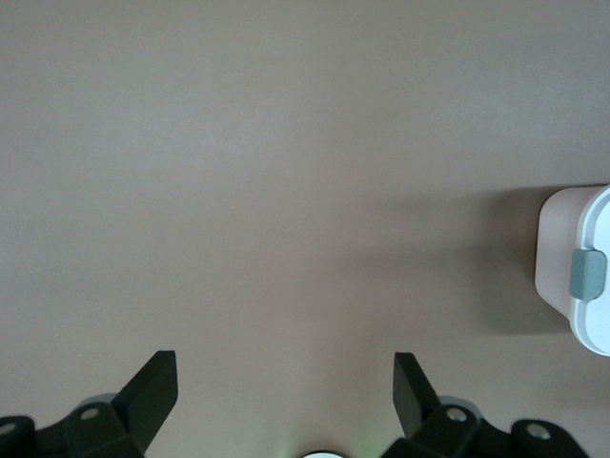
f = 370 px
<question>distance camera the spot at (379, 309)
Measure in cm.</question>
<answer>Approximately 65.0 centimetres.</answer>
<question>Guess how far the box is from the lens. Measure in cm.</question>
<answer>Maybe 46.2 centimetres.</answer>
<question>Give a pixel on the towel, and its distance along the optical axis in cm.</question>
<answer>I don't see the towel anywhere in the frame.</answer>
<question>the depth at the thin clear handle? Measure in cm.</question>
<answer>This photo doesn't show any thin clear handle.</answer>
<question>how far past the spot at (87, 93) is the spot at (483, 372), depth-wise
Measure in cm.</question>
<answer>Roughly 9.0 centimetres farther from the camera.</answer>
